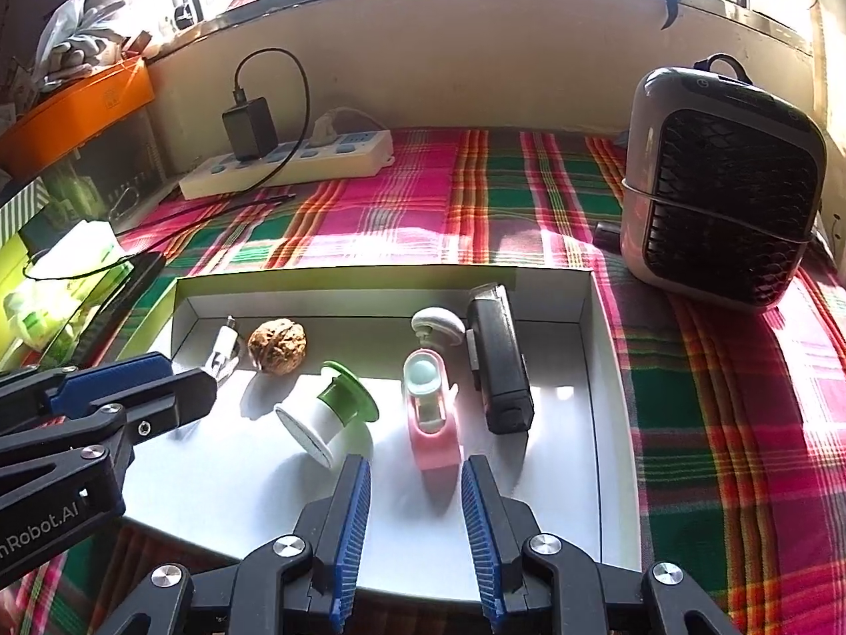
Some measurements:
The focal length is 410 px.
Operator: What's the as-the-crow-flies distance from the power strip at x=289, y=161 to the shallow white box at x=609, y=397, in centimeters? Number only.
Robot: 37
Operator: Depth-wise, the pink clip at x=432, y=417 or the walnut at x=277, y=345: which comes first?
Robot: pink clip
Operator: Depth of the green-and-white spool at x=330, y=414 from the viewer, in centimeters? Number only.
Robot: 16
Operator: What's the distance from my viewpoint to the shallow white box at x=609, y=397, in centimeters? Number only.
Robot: 15
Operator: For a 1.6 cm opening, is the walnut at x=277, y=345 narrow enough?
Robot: No
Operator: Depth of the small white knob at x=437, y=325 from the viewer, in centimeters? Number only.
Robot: 18
